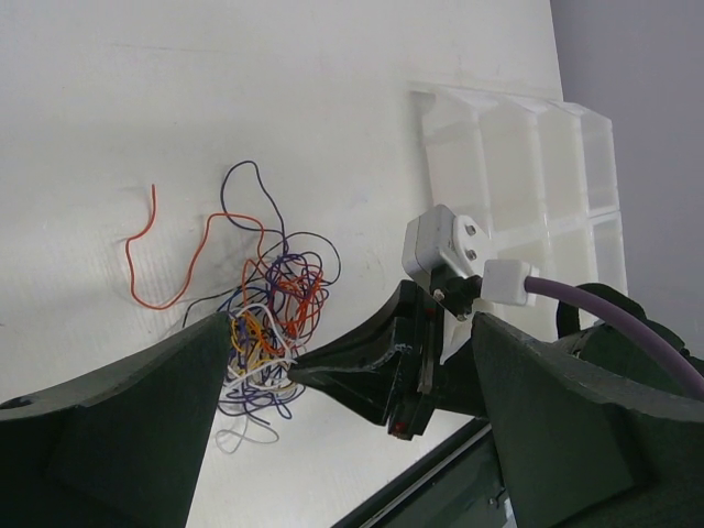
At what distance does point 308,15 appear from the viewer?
1.340 ft

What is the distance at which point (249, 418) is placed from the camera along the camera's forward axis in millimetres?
363

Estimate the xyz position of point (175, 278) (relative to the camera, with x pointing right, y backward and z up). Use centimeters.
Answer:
(-13.6, -32.7, -0.6)

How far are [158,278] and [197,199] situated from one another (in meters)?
0.068

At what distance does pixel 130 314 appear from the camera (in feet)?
1.007

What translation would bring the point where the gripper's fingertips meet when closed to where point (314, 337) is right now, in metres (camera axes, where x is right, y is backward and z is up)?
(-0.037, -0.256, -0.045)

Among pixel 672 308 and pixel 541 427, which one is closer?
pixel 541 427

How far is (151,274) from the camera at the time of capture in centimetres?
31.6

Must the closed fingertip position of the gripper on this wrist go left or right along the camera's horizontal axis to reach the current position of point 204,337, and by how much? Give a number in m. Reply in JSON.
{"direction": "left", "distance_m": 0.041}

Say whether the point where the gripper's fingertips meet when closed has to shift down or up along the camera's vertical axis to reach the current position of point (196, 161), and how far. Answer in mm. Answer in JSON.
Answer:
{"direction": "up", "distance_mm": 104}

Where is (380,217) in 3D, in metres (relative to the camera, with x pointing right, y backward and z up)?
(0.027, -0.460, 0.057)

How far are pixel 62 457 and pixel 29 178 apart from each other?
279 millimetres

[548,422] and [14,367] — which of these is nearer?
[548,422]

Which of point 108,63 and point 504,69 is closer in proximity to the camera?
point 108,63

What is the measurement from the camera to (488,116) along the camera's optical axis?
0.490 m

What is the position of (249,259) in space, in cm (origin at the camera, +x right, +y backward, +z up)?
(-8.9, -36.6, 1.0)

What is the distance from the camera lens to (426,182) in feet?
1.664

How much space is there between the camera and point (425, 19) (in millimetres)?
513

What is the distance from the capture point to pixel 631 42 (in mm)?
685

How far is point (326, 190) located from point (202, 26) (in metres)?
0.169

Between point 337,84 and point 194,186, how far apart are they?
0.185m

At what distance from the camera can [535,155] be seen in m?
0.517

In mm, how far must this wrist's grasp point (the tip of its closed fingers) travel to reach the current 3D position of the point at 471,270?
90

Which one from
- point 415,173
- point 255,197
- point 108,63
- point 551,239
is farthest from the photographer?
point 551,239

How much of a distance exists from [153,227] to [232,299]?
0.272 feet

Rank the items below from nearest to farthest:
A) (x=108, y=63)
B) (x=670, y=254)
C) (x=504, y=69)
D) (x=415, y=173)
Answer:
(x=108, y=63) → (x=415, y=173) → (x=504, y=69) → (x=670, y=254)

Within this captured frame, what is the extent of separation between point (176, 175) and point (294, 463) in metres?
0.267
